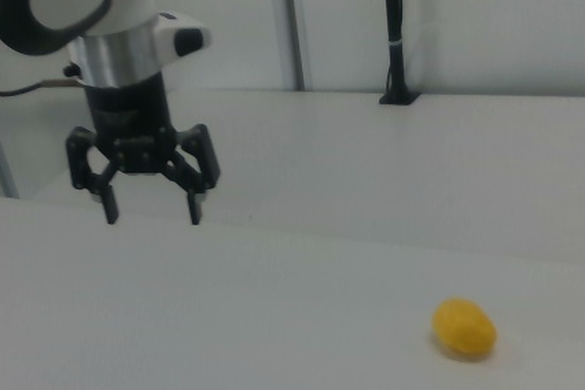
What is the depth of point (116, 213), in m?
0.887
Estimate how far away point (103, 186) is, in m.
0.847
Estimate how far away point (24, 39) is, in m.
0.638
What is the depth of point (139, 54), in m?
0.730
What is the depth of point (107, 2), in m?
0.678
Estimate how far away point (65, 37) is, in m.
0.659
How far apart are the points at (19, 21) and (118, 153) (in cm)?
20.3
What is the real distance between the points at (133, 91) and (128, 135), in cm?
4.3
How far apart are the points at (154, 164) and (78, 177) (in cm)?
8.8
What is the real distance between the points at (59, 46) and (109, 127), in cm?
11.9
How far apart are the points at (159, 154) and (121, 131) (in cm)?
5.3
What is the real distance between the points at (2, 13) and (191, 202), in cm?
28.2
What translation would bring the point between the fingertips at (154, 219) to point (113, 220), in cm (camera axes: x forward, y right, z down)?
0.5, -4.4, 0.1
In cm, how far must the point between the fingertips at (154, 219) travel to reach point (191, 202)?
5.6
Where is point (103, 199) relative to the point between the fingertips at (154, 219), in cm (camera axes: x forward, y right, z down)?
-1.5, -5.1, -1.9
